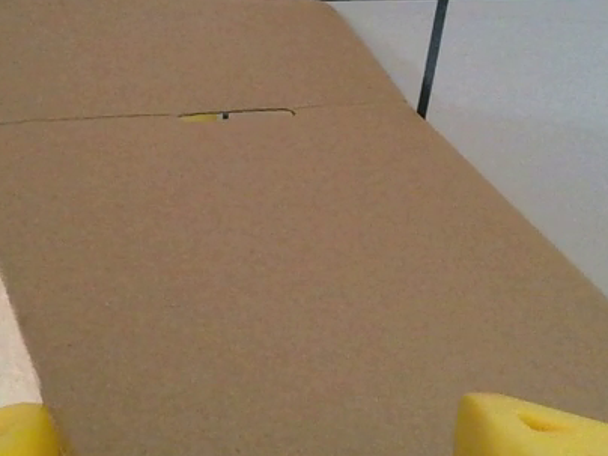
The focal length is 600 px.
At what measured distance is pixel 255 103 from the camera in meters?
0.164

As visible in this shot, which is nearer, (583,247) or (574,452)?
(574,452)

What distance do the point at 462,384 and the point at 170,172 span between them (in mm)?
76

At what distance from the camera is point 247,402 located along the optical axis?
0.327ft

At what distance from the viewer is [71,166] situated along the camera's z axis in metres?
0.120

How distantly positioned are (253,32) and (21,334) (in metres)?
0.131

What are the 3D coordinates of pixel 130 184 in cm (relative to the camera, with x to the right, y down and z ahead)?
(-3.7, -0.9, 12.4)

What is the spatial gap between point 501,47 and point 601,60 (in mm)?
29

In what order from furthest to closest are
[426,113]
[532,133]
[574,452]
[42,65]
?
1. [426,113]
2. [532,133]
3. [42,65]
4. [574,452]

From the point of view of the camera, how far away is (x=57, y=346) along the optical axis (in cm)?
9.3

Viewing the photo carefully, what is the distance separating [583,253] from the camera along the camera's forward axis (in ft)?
0.590

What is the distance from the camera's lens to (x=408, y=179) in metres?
0.171

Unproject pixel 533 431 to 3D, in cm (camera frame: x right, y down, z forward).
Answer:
(2.9, 2.6, 8.0)

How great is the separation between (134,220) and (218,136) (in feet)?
0.127

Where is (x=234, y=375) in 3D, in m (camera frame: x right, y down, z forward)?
(-0.012, 0.025, 0.102)

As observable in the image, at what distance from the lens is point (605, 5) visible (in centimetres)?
17.3

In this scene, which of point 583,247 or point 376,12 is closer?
point 583,247

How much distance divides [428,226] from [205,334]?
7.6 cm

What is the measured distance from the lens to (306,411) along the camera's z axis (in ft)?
0.339

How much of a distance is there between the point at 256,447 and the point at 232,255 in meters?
0.041

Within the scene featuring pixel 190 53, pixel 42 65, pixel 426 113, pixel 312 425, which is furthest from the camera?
pixel 426 113

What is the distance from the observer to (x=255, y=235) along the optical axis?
0.424ft

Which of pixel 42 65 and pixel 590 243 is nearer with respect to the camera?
pixel 42 65
